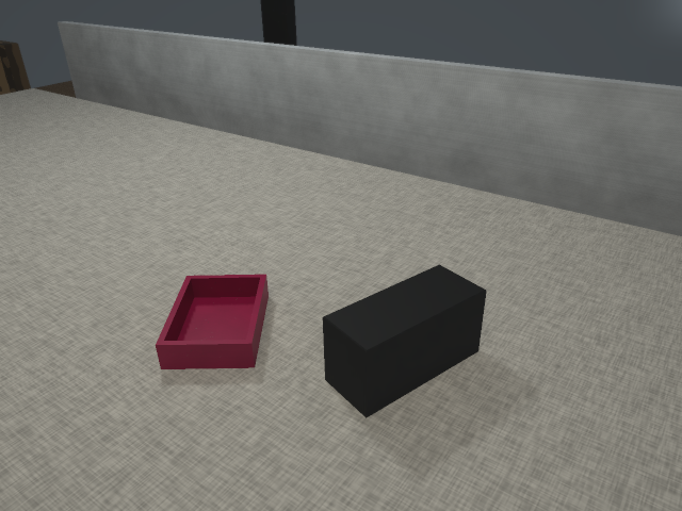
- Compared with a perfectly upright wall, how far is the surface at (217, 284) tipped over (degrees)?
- 0 degrees
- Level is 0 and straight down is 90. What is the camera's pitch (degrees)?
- 30 degrees
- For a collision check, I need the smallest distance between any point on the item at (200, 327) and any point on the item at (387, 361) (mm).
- 58 millimeters
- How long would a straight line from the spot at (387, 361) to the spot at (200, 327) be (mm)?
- 183 millimeters
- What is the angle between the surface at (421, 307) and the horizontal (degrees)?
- 0 degrees
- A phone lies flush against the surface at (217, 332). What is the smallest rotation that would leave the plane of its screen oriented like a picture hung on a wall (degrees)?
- 90 degrees
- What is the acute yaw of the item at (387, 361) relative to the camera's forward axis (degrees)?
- 54 degrees
